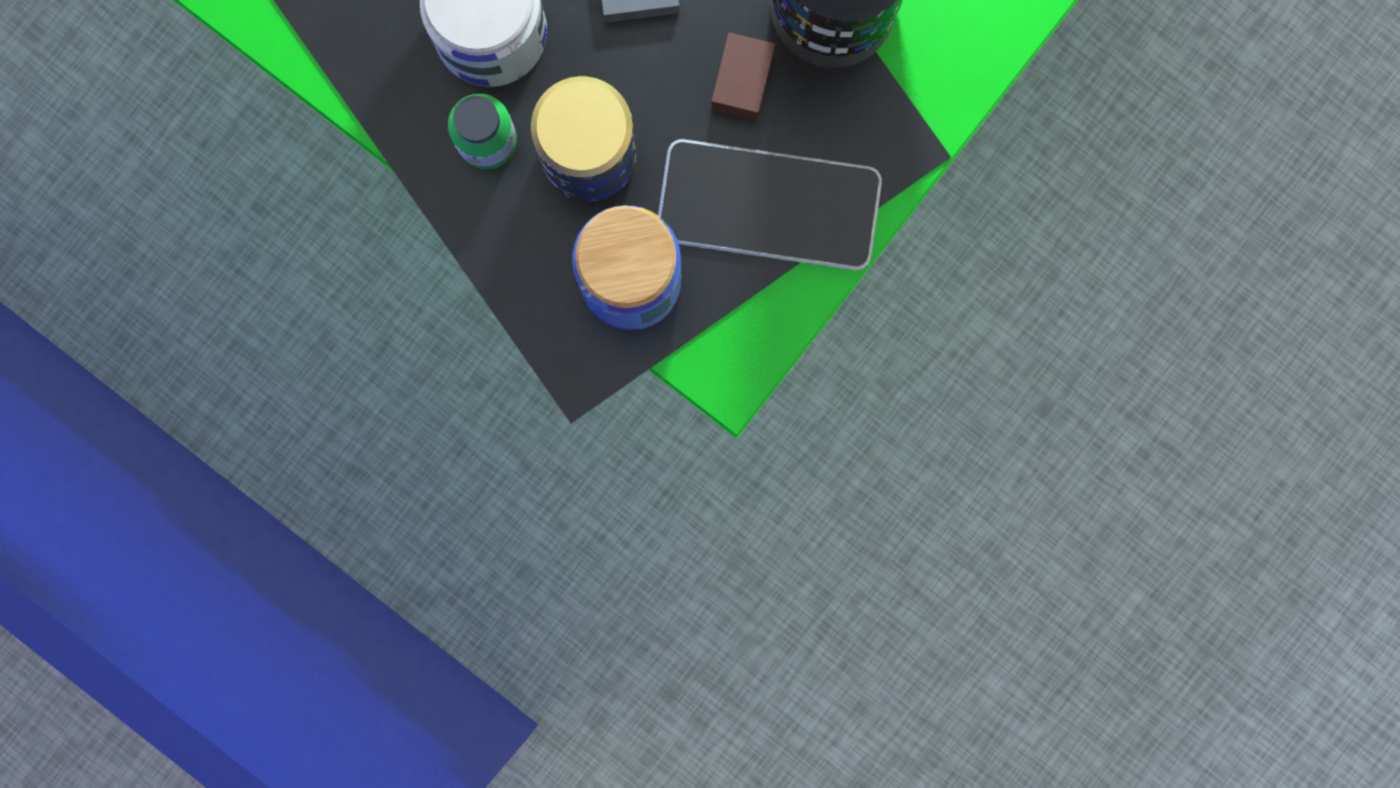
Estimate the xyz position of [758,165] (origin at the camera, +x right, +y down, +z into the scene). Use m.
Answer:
(0.041, -0.159, 1.723)

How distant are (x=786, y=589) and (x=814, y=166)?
829mm

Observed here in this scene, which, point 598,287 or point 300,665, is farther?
point 300,665

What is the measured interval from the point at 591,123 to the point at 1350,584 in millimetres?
1183

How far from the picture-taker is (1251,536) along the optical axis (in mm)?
2477

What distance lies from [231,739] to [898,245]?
4.254ft

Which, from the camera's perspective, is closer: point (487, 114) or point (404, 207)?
point (487, 114)

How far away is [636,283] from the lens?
1.58 m

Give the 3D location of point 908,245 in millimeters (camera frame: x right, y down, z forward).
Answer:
(210, -149, 2494)

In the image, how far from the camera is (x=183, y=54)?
8.213 ft

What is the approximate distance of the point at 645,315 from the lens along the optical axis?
163.2 cm

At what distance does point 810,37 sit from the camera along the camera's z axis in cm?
165.6

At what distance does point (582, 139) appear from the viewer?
1.61m

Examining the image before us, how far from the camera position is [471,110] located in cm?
164.5

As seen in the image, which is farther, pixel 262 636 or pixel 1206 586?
pixel 1206 586

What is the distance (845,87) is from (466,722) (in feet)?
2.20

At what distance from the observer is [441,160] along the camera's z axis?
1.73 meters
